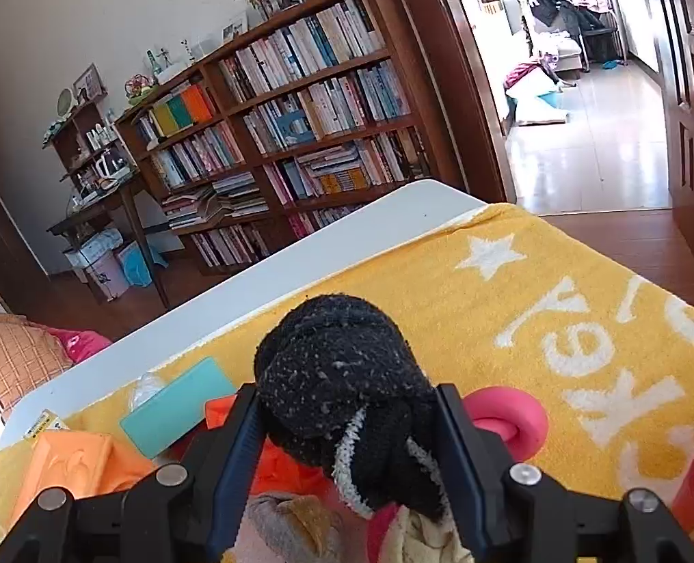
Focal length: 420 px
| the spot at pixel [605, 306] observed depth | 24.4 cm |
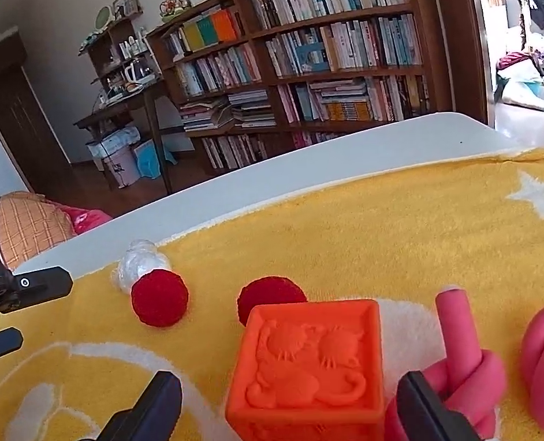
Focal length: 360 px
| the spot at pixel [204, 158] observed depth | 242.0 cm |
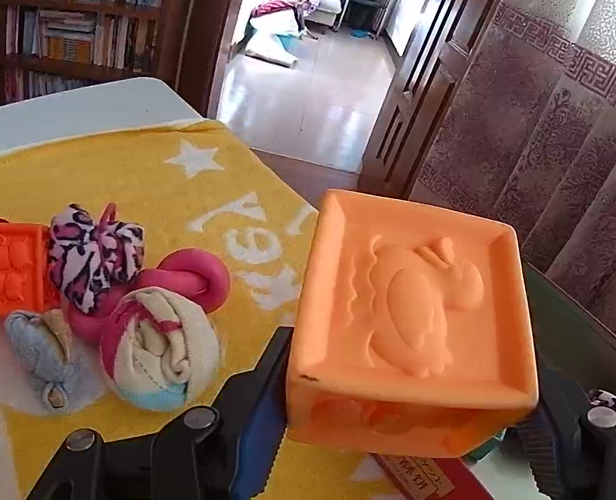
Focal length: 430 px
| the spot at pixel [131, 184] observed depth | 37.6 cm |
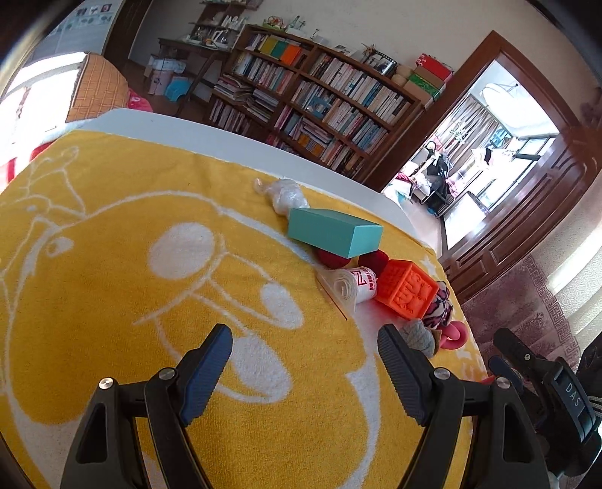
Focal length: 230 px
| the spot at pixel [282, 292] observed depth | 21.4 cm |
